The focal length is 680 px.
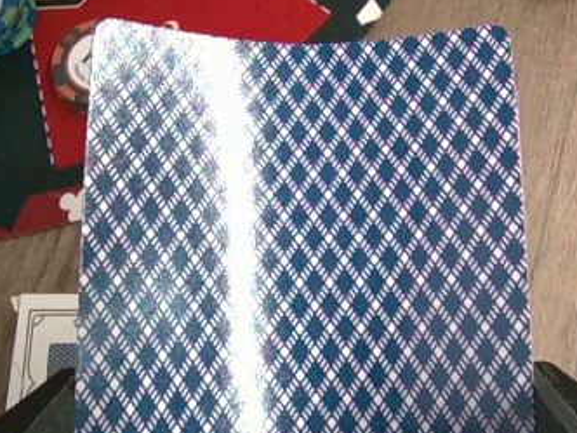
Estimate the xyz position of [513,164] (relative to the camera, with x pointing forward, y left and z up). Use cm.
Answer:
(8.8, -3.0, 0.7)

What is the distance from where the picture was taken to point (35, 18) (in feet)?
0.999

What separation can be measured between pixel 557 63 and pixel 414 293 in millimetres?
248

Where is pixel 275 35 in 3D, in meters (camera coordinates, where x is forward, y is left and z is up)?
(0.300, 0.006, 0.081)

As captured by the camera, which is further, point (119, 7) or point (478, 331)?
point (119, 7)

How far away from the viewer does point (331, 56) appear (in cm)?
9.1

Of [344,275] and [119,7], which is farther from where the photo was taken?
[119,7]

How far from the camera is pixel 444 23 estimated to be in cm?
30.2

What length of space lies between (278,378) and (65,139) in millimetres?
234

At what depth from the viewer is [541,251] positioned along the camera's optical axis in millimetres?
280

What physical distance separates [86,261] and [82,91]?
214 mm

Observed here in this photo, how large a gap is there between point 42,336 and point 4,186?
7.1 centimetres

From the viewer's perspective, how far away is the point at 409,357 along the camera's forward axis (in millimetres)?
85

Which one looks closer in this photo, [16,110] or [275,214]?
[275,214]

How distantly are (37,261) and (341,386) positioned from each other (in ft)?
0.748

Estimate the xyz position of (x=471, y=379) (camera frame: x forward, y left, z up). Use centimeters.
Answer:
(8.4, -2.2, -2.0)

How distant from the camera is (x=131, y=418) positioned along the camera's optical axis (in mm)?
83

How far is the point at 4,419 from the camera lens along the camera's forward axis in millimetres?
76

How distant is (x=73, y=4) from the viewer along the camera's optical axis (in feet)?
1.003

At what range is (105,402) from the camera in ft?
0.272

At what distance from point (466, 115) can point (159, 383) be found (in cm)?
5.2
